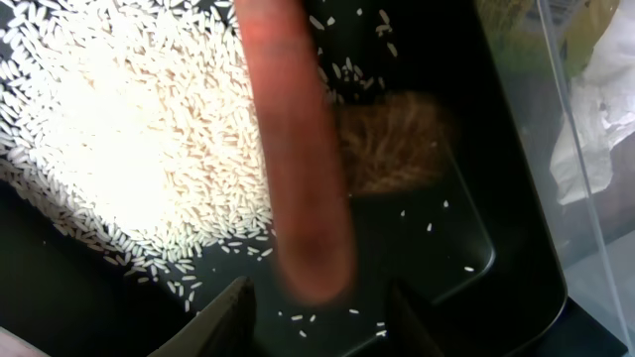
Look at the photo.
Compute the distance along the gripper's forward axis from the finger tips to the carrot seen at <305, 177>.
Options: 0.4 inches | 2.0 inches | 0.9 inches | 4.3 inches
2.0 inches
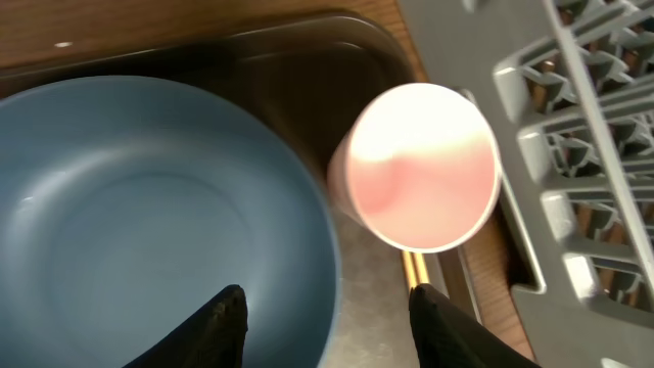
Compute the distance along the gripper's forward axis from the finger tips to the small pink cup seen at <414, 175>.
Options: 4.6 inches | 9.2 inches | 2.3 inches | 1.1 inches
4.6 inches
